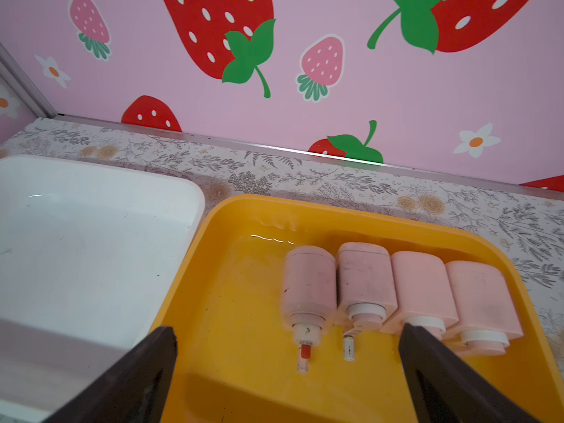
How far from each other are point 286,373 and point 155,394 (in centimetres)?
21.3

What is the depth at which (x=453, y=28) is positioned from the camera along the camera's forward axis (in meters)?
0.30

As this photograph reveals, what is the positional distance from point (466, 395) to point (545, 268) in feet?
1.33

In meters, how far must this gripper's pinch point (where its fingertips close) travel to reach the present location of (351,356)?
0.20

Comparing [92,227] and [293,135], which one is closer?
[92,227]

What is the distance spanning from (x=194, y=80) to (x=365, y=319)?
456 millimetres

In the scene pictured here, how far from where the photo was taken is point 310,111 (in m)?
0.43

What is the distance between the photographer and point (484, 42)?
0.977 ft

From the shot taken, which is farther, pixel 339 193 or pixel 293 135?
pixel 293 135

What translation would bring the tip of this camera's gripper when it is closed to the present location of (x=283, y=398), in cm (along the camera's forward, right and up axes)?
(15.4, -0.1, -13.2)

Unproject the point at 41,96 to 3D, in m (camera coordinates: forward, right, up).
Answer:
(0.554, -0.557, 0.248)

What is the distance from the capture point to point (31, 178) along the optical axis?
38.7cm

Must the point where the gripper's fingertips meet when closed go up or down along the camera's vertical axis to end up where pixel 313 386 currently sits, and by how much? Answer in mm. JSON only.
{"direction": "down", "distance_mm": 124}

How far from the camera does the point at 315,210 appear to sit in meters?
0.30

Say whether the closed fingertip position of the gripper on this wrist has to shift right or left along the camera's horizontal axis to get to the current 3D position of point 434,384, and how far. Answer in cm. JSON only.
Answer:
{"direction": "right", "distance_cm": 4.6}

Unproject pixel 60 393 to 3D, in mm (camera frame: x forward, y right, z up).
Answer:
(258, -233, -179)

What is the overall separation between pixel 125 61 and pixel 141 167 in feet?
0.62

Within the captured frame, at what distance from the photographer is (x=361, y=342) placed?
27.6 cm

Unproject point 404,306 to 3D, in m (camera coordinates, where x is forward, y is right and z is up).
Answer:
(0.220, 0.114, -0.082)

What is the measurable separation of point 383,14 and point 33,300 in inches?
22.50

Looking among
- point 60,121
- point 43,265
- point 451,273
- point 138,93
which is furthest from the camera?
point 60,121

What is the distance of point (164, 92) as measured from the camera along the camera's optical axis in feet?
1.55

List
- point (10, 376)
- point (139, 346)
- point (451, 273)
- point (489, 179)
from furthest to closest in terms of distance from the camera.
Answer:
point (489, 179), point (10, 376), point (451, 273), point (139, 346)

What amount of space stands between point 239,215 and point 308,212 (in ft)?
0.32

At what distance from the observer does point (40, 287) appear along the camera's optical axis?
324 mm

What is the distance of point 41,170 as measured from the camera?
0.38m

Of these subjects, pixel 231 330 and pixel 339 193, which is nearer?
pixel 231 330
